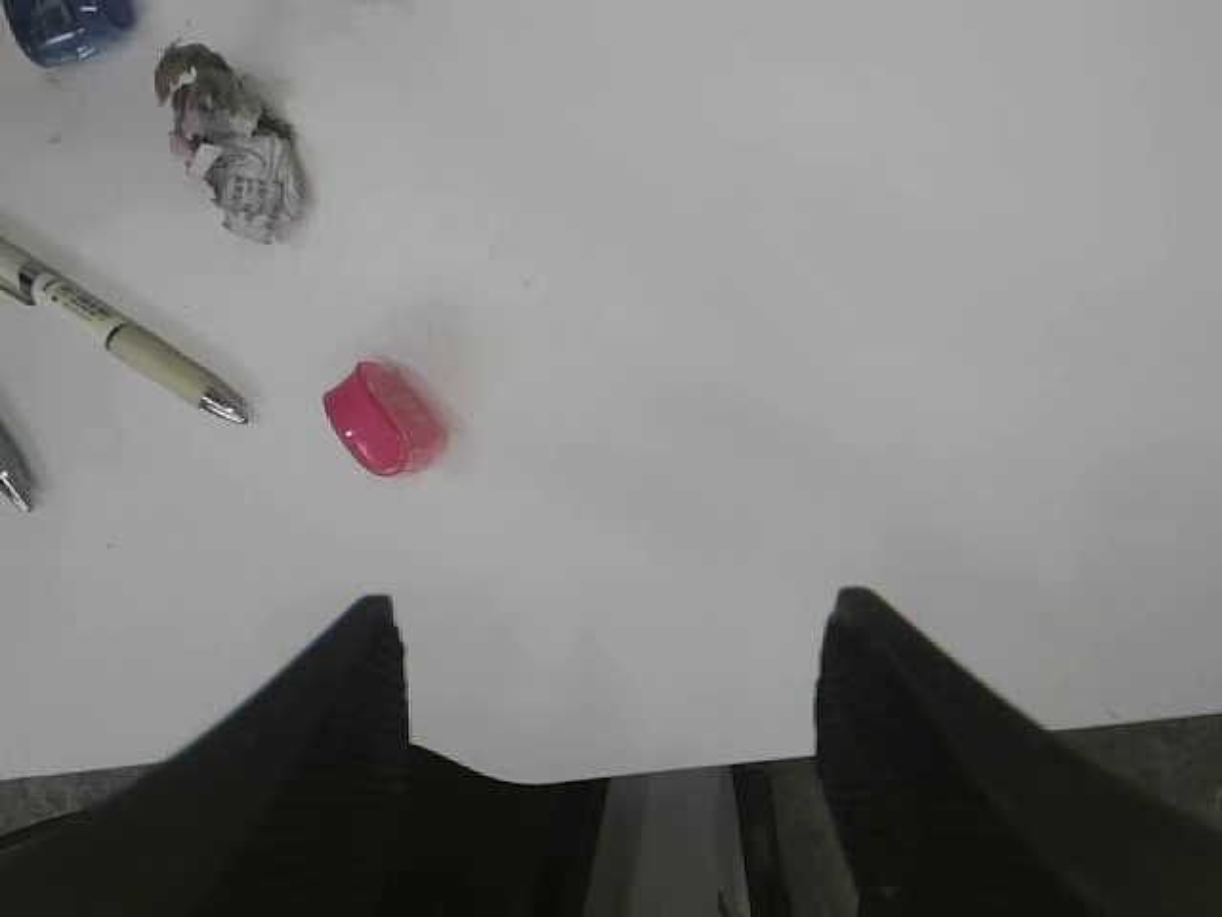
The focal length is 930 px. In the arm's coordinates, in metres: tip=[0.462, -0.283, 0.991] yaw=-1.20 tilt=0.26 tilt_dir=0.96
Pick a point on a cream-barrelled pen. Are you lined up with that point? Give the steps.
Cream-barrelled pen: at (27, 277)
Spot straight below the gripper: (683, 373)
Gap right in the picture: about -0.232 m
Gap up in the picture: about 0.031 m
Picture right, in the arm's axes = (cos(yaw), sin(yaw)) = (cos(-1.20), sin(-1.20)) = (0.362, -0.932)
Picture up, in the arm's axes = (-sin(yaw), cos(yaw)) = (0.932, 0.362)
Move = gap right * picture right + gap up * picture up = -0.232 * (0.362, -0.932) + 0.031 * (0.932, 0.362) = (-0.055, 0.227) m
Target = tip + move = (0.462, -0.283) + (-0.055, 0.227) = (0.407, -0.056) m
Distance to move = sqrt((-0.055)^2 + 0.227^2) = 0.234 m
Lined up (within 0.02 m)? 0.234 >= 0.02, so no
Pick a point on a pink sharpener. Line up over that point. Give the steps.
Pink sharpener: at (379, 415)
Spot straight below the gripper: (683, 373)
Gap right in the picture: about -0.095 m
Gap up in the picture: about -0.009 m
Picture right, in the arm's axes = (cos(yaw), sin(yaw)) = (cos(-1.20), sin(-1.20)) = (0.362, -0.932)
Picture up, in the arm's axes = (-sin(yaw), cos(yaw)) = (0.932, 0.362)
Move = gap right * picture right + gap up * picture up = -0.095 * (0.362, -0.932) + (-0.009) * (0.932, 0.362) = (-0.043, 0.085) m
Target = tip + move = (0.462, -0.283) + (-0.043, 0.085) = (0.419, -0.198) m
Distance to move = sqrt((-0.043)^2 + 0.085^2) = 0.095 m
Lined up before moving (within 0.02 m)? 0.095 >= 0.02, so no
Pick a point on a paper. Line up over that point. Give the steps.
Paper: at (231, 144)
Spot straight below the gripper: (683, 373)
Gap right in the picture: about -0.150 m
Gap up in the picture: about 0.075 m
Picture right, in the arm's axes = (cos(yaw), sin(yaw)) = (cos(-1.20), sin(-1.20)) = (0.362, -0.932)
Picture up, in the arm's axes = (-sin(yaw), cos(yaw)) = (0.932, 0.362)
Move = gap right * picture right + gap up * picture up = -0.150 * (0.362, -0.932) + 0.075 * (0.932, 0.362) = (0.016, 0.167) m
Target = tip + move = (0.462, -0.283) + (0.016, 0.167) = (0.478, -0.116) m
Distance to move = sqrt(0.016^2 + 0.167^2) = 0.168 m
Lined up before moving (within 0.02 m)? 0.168 >= 0.02, so no
